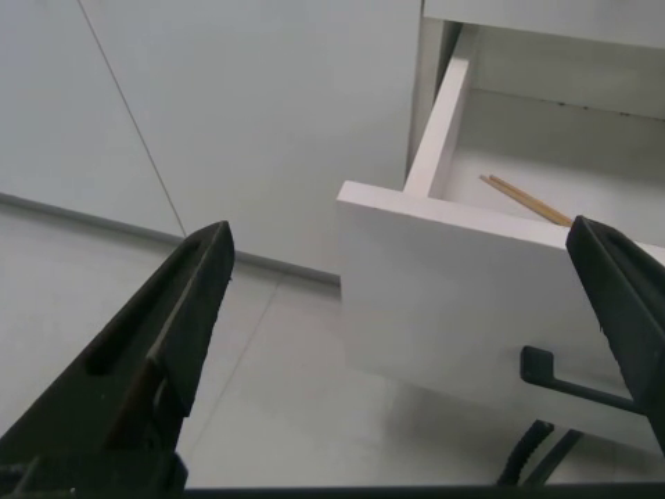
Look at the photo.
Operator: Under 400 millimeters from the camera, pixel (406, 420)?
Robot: no
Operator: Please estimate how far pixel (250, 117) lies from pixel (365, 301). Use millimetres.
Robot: about 323 millimeters
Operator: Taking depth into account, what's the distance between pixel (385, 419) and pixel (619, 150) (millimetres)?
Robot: about 488 millimeters
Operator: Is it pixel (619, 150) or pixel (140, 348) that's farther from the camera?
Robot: pixel (619, 150)
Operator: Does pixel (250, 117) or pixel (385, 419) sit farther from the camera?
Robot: pixel (385, 419)
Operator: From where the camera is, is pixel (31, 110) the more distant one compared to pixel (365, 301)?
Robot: yes
